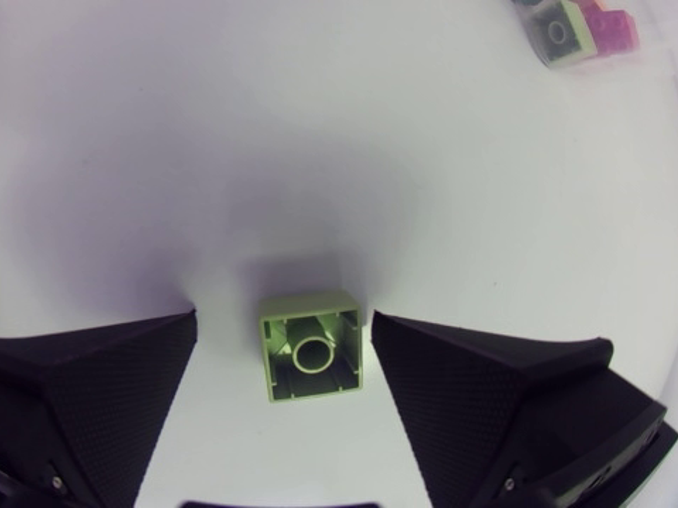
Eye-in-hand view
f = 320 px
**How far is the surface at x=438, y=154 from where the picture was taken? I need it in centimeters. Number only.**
12.3

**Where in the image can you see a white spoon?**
not in the image

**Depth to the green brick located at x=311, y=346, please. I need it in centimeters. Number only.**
10.8

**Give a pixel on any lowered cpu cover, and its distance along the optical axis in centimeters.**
no lowered cpu cover in this image

